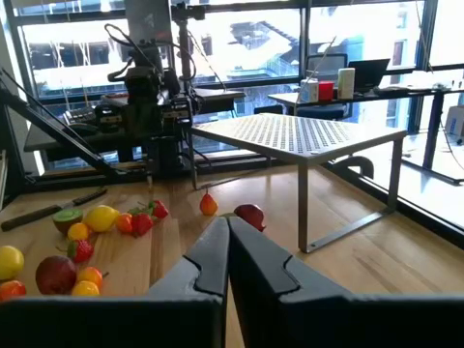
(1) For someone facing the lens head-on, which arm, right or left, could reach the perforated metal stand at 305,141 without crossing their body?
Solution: Left.
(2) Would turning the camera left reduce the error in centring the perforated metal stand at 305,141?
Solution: No.
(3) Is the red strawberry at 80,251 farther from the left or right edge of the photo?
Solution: Right.
